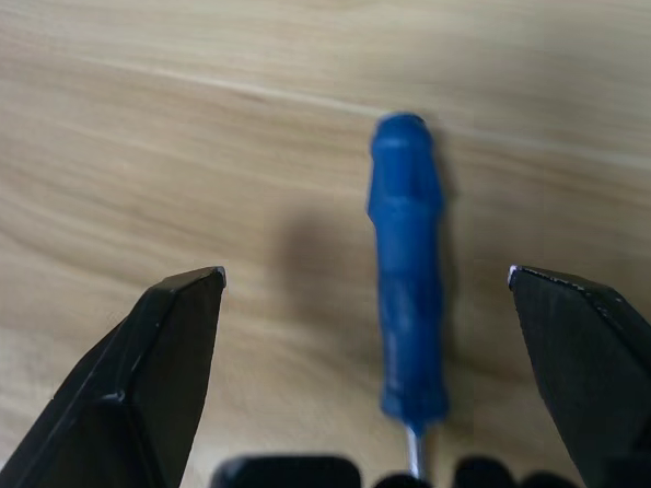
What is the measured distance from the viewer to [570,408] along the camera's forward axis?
7.7 centimetres

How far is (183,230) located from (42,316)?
0.184ft

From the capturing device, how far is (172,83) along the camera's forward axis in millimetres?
167

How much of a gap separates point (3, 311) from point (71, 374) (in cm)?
11.4

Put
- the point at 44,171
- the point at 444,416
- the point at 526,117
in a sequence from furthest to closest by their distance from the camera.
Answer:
the point at 44,171 → the point at 526,117 → the point at 444,416

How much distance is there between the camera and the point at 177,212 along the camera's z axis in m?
0.151

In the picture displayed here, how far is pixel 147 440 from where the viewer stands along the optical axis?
0.208 feet

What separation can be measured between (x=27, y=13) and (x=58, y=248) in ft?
0.373

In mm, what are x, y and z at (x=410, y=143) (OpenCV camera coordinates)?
(25, -29, 124)

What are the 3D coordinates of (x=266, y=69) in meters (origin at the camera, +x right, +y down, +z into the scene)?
(-0.022, -0.066, 0.161)

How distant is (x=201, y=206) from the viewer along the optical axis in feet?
0.495

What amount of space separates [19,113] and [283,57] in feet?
0.368

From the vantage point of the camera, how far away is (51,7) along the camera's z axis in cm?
18.6

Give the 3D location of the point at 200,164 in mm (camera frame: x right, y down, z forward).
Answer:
(-45, -29, 156)

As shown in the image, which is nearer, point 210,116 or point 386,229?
point 386,229

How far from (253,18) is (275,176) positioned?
2.68 inches

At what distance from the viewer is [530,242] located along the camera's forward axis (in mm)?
131

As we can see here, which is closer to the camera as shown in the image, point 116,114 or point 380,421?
point 380,421

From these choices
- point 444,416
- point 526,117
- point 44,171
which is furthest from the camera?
point 44,171

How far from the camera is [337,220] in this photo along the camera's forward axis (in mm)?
141

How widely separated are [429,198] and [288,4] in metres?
0.102

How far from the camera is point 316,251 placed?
0.454 feet

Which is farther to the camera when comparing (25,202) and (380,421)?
(25,202)
